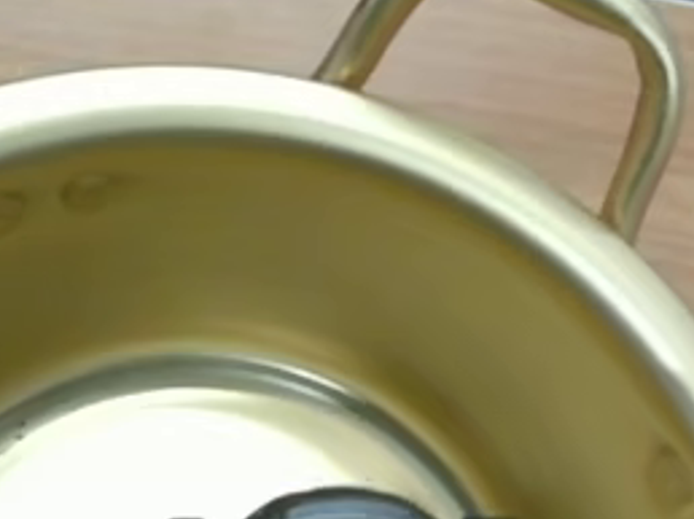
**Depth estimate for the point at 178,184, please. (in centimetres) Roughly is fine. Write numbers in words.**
Sixteen centimetres

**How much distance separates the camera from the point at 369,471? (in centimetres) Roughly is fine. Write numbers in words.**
Twenty centimetres

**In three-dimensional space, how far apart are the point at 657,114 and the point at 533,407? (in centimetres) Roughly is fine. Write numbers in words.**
Six centimetres

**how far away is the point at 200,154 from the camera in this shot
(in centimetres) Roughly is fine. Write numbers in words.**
Sixteen centimetres

